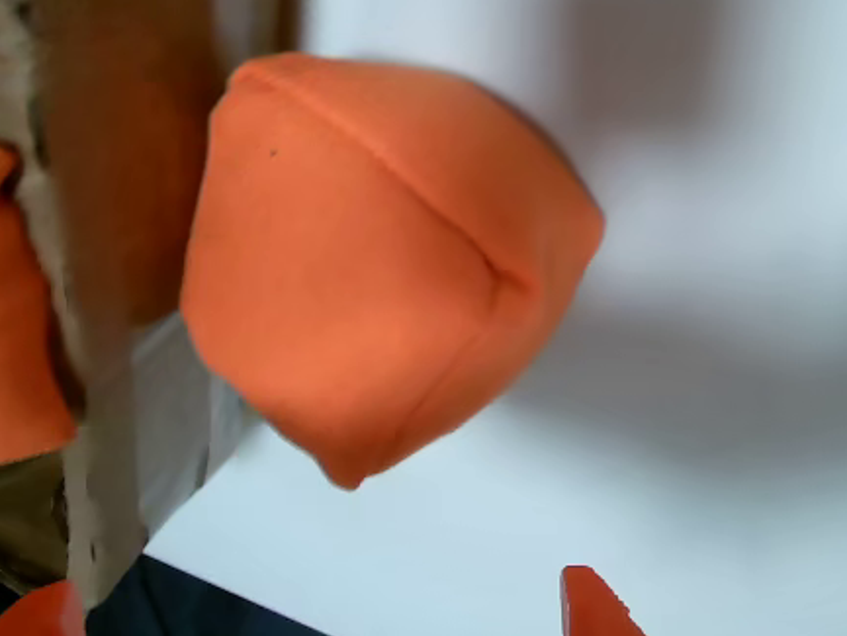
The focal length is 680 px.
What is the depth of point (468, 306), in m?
0.083
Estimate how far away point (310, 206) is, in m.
0.088
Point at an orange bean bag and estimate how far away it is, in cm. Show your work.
Location: (396, 237)
Edges: (218, 106), (513, 377)
Apparent size = √((513 - 218)² + (377 - 106)²) = 401 px
Real size ≈ 5.5 cm
Depth = focal length × real size / apparent size = 680 × 5.5 / 401 = 9.3 cm
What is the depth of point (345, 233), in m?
0.087
